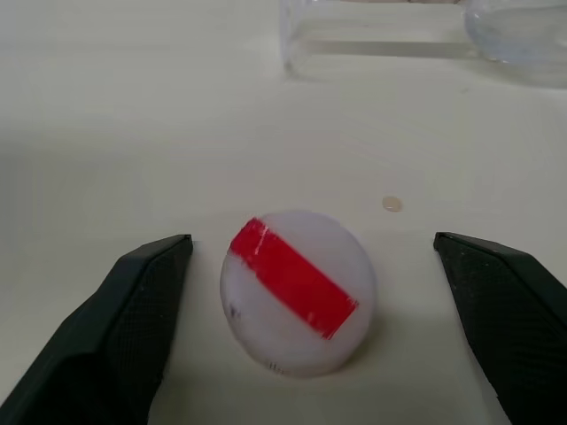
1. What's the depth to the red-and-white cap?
roughly 8.0 cm
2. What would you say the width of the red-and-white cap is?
roughly 3.8 cm
